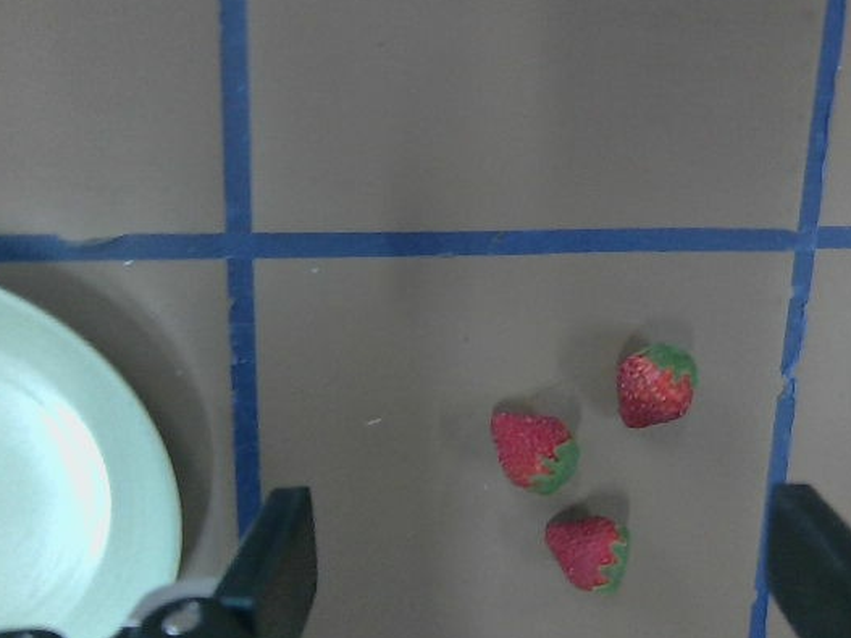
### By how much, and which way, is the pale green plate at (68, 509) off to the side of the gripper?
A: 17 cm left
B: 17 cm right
A: 17 cm left

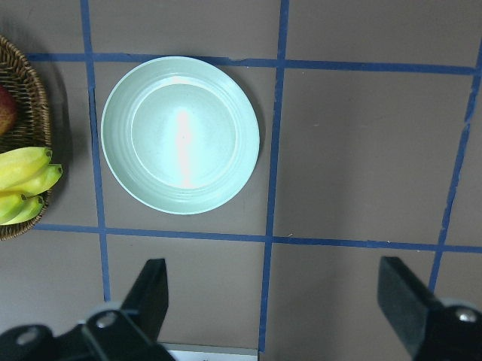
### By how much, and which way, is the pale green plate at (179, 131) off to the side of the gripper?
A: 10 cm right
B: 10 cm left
B: 10 cm left

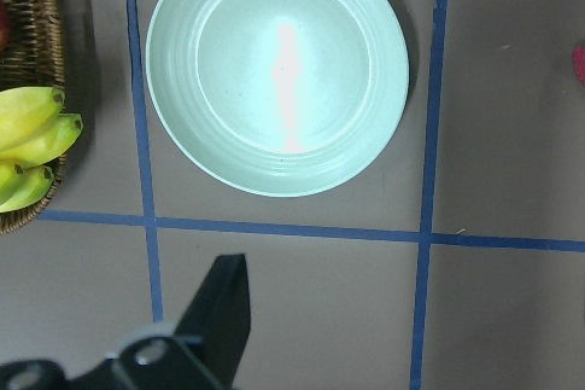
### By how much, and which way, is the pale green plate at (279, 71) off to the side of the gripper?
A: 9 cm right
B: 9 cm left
B: 9 cm left

